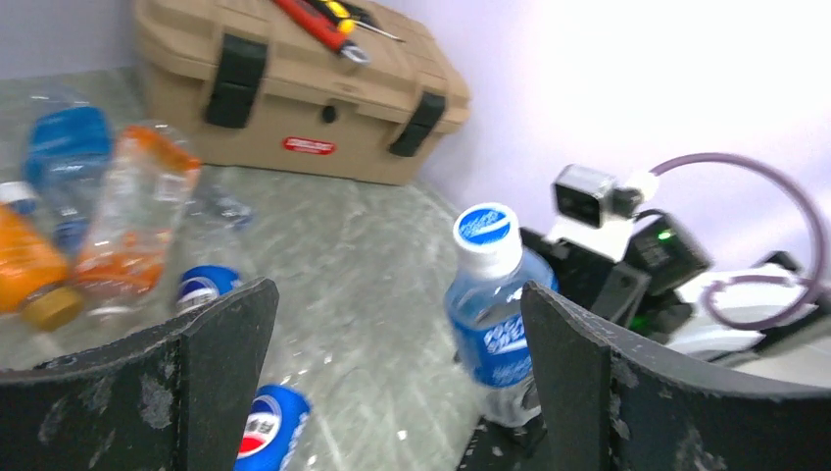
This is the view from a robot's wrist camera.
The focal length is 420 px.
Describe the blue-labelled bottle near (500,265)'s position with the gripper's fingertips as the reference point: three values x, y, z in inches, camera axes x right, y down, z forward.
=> (1.8, -0.2, 1.9)
